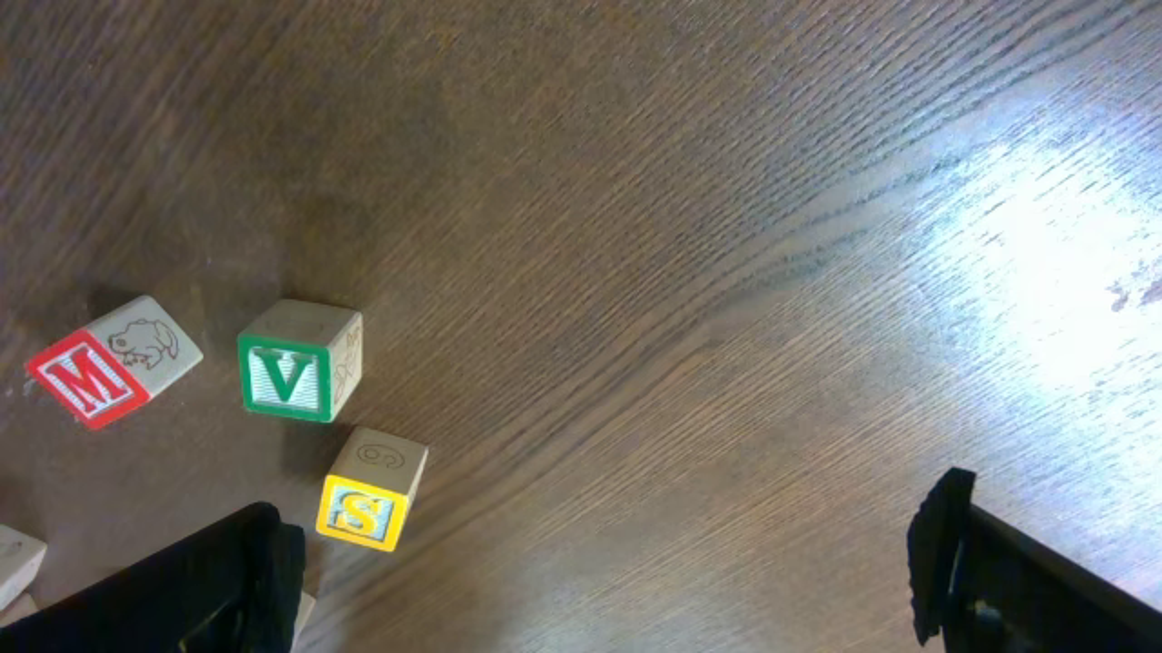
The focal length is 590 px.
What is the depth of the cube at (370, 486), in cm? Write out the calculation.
Actual size ≈ 4.1 cm
Edge pixels: (353, 542), (387, 434)
Size in the image = √((387 − 353)² + (542 − 434)²) = 113 px
Distance from the camera = focal length × actual size ÷ size in the image = 590 × 4.1 ÷ 113 = 21.4 cm
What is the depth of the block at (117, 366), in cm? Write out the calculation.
Actual size ≈ 3.1 cm
Edge pixels: (91, 323), (141, 406)
Size in the image = √((141 − 91)² + (406 − 323)²) = 97 px
Distance from the camera = focal length × actual size ÷ size in the image = 590 × 3.1 ÷ 97 = 18.9 cm
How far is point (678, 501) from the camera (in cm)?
25.0
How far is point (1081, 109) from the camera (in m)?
0.179
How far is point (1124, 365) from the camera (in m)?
0.218
